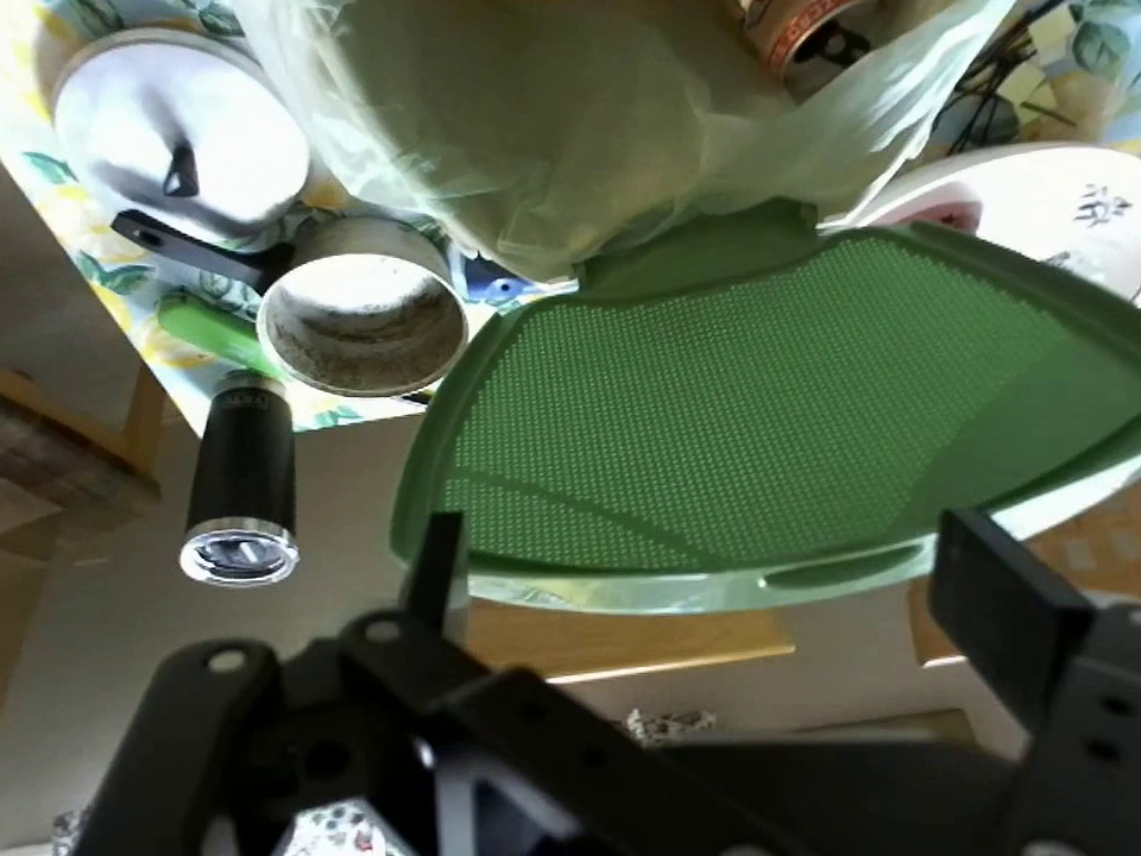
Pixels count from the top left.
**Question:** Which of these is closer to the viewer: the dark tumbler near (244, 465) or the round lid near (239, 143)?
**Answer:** round lid

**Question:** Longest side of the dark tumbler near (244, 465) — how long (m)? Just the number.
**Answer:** 0.177

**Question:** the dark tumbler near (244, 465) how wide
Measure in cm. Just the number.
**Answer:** 8.2

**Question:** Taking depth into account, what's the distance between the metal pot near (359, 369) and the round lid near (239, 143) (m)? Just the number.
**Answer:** 0.240

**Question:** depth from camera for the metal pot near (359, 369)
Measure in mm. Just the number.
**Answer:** 774

